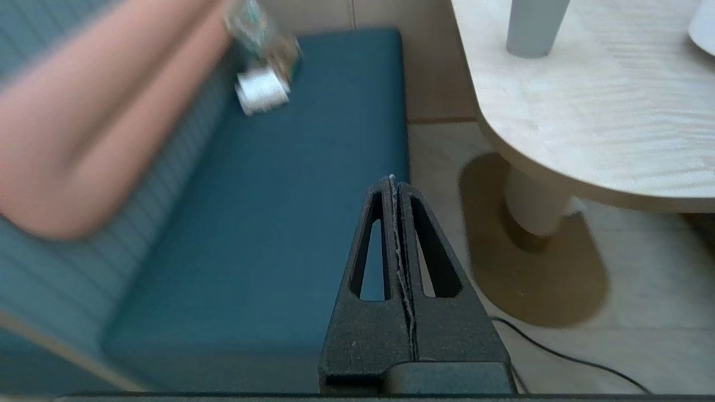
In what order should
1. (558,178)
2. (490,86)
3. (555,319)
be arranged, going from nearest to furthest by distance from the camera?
(558,178)
(490,86)
(555,319)

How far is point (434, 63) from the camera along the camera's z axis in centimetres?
146.0

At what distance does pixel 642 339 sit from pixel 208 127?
1.19 metres

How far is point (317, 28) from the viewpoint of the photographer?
1.42 m

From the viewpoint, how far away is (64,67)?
1.650ft

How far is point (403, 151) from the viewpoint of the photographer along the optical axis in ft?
2.74

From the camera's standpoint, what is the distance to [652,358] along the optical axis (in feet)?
2.69

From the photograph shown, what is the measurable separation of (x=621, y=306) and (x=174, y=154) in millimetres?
1134

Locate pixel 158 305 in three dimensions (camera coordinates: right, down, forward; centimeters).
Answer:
(-33.7, 16.7, 60.5)

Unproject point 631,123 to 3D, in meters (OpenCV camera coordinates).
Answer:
(0.284, -0.086, 0.373)

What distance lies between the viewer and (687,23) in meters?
0.51

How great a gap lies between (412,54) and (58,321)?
4.504ft

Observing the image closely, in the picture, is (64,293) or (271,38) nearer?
(64,293)

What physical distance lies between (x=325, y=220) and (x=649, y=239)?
95.3 cm

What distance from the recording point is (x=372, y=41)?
1233 mm

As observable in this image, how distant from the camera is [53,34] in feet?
1.66

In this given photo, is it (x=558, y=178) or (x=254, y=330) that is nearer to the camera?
(x=558, y=178)

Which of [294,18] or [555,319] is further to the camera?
[294,18]

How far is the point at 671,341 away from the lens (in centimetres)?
83.8

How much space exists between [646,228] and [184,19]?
4.360ft

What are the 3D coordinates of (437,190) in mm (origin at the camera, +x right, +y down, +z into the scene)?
(271, -54, 1245)

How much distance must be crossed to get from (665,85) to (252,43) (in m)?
0.93

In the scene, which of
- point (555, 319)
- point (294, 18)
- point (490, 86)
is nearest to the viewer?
point (490, 86)
